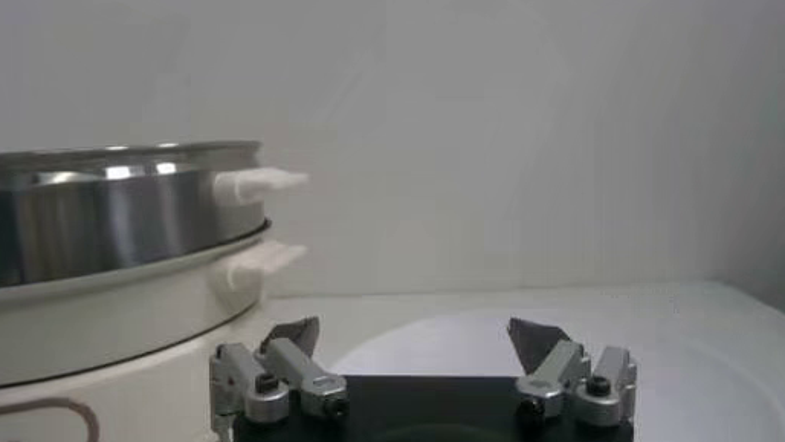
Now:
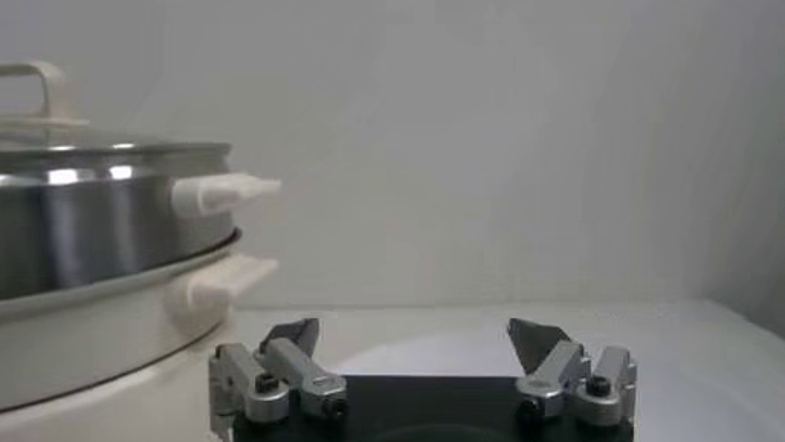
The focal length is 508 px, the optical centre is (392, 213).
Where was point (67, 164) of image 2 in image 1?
[122, 162]
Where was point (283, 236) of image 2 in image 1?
[306, 227]
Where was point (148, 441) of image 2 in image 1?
[194, 405]
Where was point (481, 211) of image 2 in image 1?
[495, 200]
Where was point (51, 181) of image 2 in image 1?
[108, 176]
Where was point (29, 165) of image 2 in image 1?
[90, 164]
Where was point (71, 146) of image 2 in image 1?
[124, 146]
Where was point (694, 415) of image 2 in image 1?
[693, 385]
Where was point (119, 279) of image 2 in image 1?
[169, 260]
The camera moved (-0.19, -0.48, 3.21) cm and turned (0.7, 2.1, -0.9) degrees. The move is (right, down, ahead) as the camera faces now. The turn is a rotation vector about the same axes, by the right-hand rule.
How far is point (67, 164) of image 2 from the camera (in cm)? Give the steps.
Same point in image 1: (122, 162)
Lens distortion: small
With the camera's turn undone = (122, 162) rotated by (-0.7, -2.1, 0.9) degrees = (99, 163)
Disparity in x = 99 − 67 = 32 px
Pixels from centre = 99 − 392 = -293 px
Depth = (focal length × move right − pixels from centre × move ahead) / disparity = (508 × (-0.19) − (-293) × 3.21) / 32 = (-96.52 − (-940.53)) / 32 = 844.01 / 32 = 26.4 cm
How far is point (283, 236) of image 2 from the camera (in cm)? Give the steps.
Same point in image 1: (306, 227)
Lens distortion: small
With the camera's turn undone = (306, 227) rotated by (-0.7, -2.1, 0.9) degrees = (286, 232)
Disparity in y = 232 − 236 = -4 px, too small to triangulate
Depth by eye ≈ 68.7 cm
